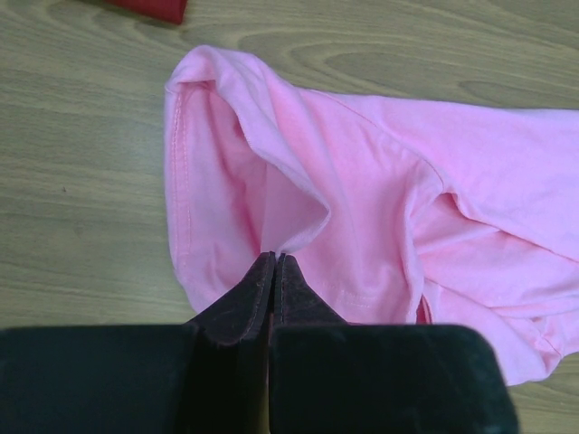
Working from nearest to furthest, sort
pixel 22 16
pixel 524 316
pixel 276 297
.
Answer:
pixel 276 297 < pixel 22 16 < pixel 524 316

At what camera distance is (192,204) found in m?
0.22

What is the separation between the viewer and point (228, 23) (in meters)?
0.22

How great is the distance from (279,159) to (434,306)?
139 millimetres

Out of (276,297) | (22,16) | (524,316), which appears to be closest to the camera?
(276,297)

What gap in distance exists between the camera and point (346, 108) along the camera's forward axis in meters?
0.23

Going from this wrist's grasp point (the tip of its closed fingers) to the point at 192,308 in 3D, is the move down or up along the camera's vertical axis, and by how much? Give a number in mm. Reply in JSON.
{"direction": "down", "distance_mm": 42}

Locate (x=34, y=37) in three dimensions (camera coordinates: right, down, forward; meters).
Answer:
(-0.152, -0.109, 0.208)

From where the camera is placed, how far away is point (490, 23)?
0.24 metres

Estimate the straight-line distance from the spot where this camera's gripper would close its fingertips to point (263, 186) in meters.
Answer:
0.08

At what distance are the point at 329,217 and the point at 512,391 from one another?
0.22 m

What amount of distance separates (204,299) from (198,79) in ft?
0.44

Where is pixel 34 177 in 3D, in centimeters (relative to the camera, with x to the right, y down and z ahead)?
(-15.9, -2.8, 21.7)

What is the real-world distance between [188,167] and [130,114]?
5.0 cm

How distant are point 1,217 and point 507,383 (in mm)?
355

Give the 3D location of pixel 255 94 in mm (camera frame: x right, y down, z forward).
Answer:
(-21, -74, 203)

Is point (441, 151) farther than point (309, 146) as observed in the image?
Yes

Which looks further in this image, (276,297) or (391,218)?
(391,218)

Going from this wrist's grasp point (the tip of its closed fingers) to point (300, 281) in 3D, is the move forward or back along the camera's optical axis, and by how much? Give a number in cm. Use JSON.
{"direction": "back", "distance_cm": 4.1}

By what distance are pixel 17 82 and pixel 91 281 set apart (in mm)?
128

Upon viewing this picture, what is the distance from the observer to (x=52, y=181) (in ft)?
0.71

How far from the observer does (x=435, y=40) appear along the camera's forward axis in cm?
23.7

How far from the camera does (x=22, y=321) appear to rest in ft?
0.74

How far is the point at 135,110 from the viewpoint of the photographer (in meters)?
0.22

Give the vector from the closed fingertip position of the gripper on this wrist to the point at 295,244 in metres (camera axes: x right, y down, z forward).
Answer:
(0.008, -0.003, 0.057)

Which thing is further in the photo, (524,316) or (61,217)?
(524,316)

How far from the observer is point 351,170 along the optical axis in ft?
0.75
